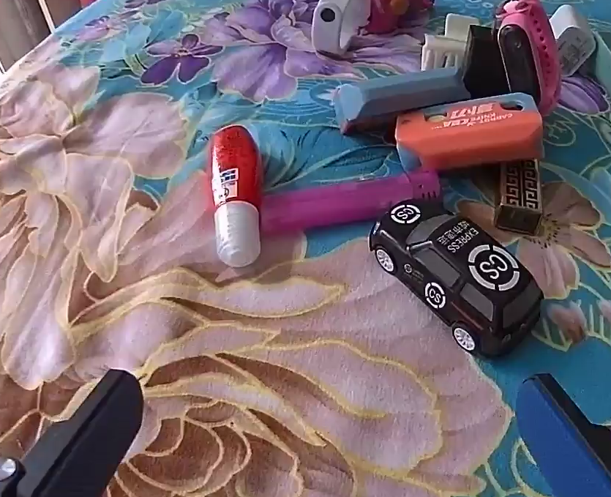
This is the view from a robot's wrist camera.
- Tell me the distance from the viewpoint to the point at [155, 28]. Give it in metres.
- 0.369 metres or so.
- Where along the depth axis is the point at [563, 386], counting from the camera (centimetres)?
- That's 13.8 centimetres.
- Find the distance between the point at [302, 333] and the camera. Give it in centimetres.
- The point at [302, 333] sits about 16.8 centimetres away.
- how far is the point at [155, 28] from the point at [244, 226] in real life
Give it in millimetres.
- Around 290 millimetres, point to point.
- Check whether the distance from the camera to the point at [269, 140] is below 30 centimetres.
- yes
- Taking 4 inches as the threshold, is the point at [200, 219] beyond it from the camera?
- yes
